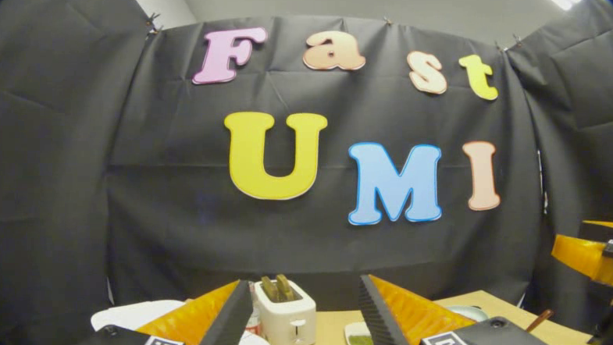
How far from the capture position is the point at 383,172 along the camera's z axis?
2.906ft

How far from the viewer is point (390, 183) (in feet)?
2.893

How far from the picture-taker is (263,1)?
2.008 m

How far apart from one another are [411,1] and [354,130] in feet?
6.378

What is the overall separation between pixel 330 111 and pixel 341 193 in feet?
1.153

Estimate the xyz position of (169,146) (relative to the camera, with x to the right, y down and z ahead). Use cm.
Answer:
(-52.5, -11.5, 84.7)

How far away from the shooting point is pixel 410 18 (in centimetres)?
186.7

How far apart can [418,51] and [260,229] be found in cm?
113.9

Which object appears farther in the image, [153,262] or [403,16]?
[403,16]

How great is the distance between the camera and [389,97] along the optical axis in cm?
93.4

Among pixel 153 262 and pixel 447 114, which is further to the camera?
pixel 447 114

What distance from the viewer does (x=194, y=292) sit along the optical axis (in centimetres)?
77.9

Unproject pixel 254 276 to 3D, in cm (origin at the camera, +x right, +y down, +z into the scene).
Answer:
(-18.5, 41.9, 80.0)

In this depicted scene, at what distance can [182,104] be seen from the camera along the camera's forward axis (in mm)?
886

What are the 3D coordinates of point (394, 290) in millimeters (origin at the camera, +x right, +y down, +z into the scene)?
(49, 74, 117)

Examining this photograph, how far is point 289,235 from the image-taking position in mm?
833

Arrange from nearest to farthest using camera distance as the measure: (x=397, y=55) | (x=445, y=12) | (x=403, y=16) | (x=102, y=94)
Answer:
(x=102, y=94) < (x=397, y=55) < (x=445, y=12) < (x=403, y=16)

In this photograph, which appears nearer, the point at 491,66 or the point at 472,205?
the point at 472,205

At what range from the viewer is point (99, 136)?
0.743 m

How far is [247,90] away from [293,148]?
32.2 cm

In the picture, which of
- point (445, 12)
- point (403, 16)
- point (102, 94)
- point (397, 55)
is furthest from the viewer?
point (403, 16)

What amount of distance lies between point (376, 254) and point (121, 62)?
1446 mm

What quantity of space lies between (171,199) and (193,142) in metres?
0.253
